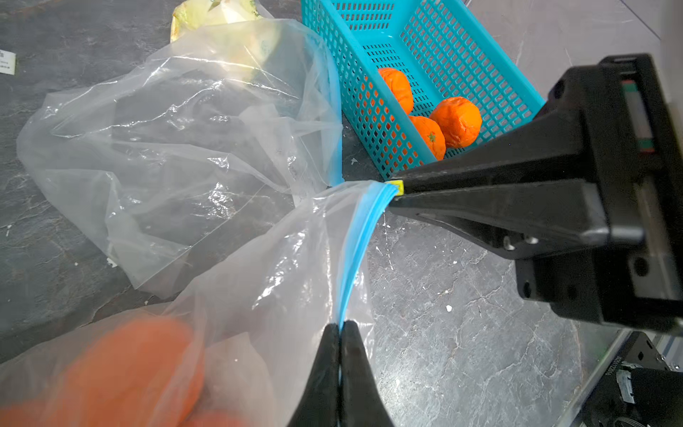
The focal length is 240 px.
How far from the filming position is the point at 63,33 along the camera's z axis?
258 millimetres

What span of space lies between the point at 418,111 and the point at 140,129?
0.38 metres

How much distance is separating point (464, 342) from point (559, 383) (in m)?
0.14

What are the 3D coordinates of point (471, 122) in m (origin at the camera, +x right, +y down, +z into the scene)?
(0.179, -0.107, 0.328)

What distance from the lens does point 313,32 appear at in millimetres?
290

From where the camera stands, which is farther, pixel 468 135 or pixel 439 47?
pixel 439 47

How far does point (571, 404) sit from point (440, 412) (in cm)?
18.4

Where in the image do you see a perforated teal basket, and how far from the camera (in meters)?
(361, 122), 0.302 meters

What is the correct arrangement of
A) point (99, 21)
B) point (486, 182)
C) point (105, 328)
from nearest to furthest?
point (486, 182)
point (105, 328)
point (99, 21)

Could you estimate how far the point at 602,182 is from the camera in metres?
0.08

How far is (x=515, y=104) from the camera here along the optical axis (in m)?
0.35

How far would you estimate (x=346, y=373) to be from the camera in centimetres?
7.0

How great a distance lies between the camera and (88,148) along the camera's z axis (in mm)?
219

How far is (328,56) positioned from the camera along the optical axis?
28.2 cm

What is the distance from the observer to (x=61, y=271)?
184mm

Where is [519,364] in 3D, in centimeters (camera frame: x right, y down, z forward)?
(21.0, 17.5, 28.0)

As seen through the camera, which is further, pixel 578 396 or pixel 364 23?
pixel 364 23

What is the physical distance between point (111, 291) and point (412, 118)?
33.1cm
